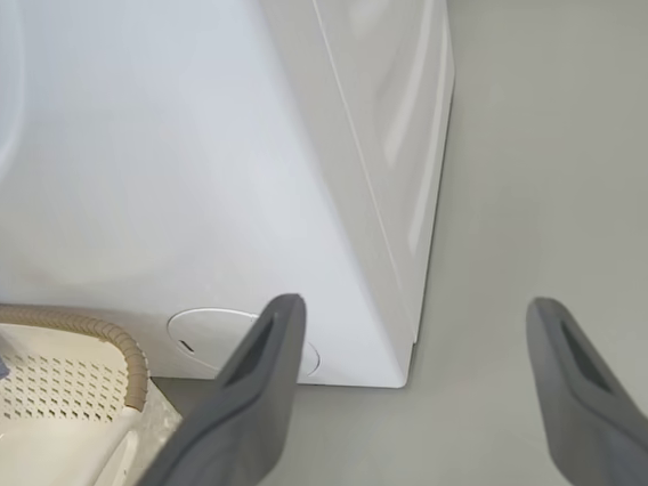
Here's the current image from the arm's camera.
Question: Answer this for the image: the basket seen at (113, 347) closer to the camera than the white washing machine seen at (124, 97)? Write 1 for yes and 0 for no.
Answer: 0

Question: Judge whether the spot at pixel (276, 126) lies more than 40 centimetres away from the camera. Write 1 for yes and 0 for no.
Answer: 0

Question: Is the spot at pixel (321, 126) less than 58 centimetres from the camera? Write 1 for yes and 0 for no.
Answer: 1

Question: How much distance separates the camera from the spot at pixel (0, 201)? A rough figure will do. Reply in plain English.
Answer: The depth is 31 centimetres.

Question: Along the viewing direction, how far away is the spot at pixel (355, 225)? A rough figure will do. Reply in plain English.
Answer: Its depth is about 28 centimetres.

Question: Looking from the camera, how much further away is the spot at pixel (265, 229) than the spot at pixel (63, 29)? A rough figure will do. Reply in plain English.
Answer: That's about 6 centimetres.

